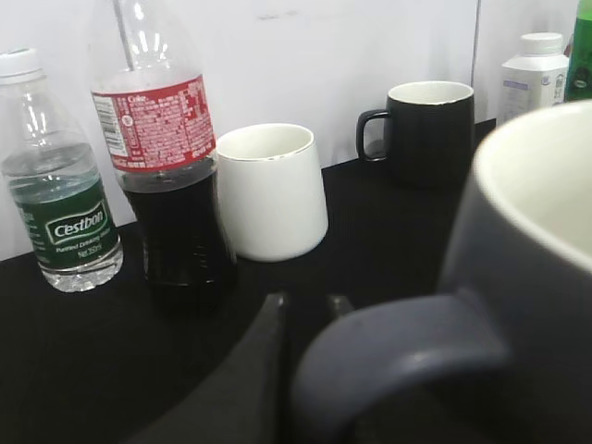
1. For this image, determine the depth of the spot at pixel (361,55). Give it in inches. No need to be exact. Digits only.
19
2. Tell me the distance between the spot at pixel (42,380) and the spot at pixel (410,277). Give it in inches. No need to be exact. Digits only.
9
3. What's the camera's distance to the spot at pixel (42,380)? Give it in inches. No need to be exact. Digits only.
10
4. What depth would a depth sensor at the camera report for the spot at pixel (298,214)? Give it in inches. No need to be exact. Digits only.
13
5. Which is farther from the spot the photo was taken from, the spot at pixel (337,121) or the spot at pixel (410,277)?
spot at pixel (337,121)
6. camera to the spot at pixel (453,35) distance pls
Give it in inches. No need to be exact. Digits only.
21
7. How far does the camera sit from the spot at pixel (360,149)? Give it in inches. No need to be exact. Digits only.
18
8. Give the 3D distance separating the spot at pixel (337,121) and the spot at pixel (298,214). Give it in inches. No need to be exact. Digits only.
7
